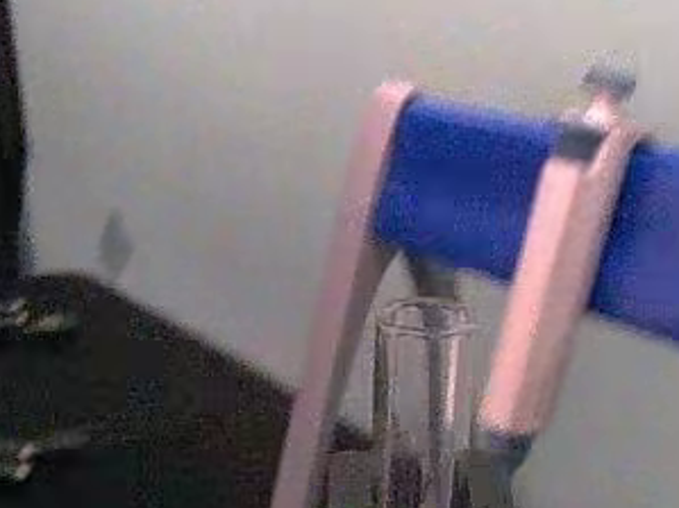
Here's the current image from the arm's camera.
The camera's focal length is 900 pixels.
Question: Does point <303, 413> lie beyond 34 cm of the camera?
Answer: Yes

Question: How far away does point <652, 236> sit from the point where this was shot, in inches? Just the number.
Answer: 12.5

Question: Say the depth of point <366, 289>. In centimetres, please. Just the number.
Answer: 43.0

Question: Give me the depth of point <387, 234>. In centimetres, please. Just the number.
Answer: 41.7

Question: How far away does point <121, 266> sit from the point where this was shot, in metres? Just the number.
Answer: 0.899

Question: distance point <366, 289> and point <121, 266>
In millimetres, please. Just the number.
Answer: 522

